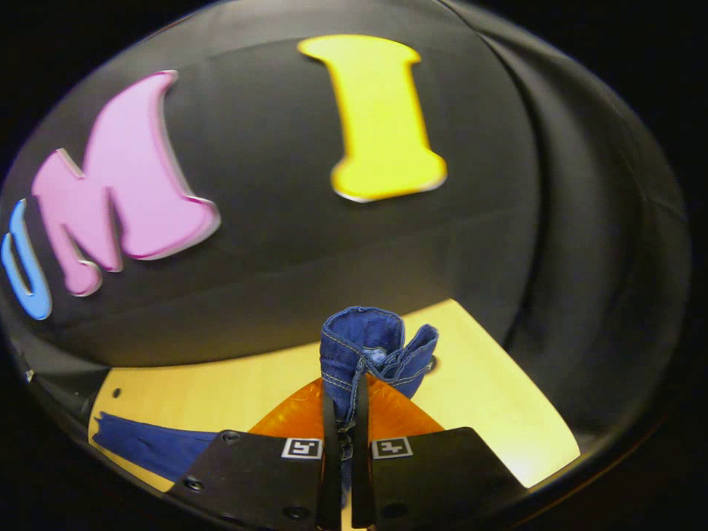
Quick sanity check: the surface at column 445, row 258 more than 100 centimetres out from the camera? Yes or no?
No
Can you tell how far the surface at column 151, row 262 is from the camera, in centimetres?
32.1 centimetres
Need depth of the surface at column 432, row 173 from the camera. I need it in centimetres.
38.5 centimetres
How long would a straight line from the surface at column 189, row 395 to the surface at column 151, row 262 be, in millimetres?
356 millimetres
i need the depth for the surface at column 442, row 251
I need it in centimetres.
48.3 centimetres
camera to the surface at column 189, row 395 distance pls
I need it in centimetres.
36.6 centimetres
